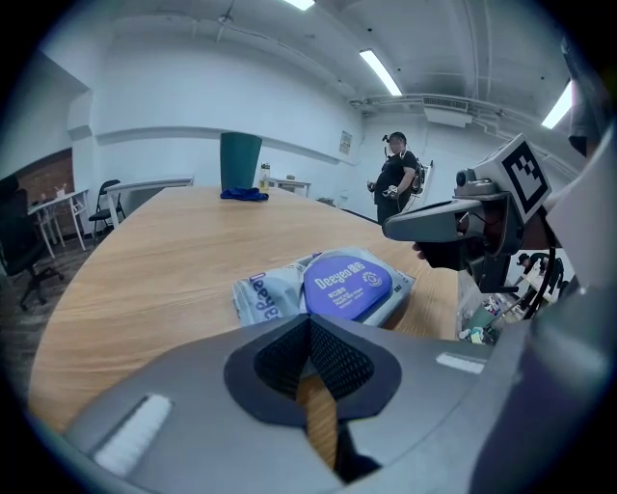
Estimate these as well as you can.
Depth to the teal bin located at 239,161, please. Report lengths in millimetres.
It's 588 mm away.
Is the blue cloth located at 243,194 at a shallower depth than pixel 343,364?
No
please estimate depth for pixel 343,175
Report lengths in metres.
The camera is 3.816 m from pixel 343,175.
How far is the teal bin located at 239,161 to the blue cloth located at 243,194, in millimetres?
About 206 mm apart.
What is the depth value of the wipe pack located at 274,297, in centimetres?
The wipe pack located at 274,297 sits about 11.9 cm away.
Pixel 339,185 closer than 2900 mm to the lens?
No
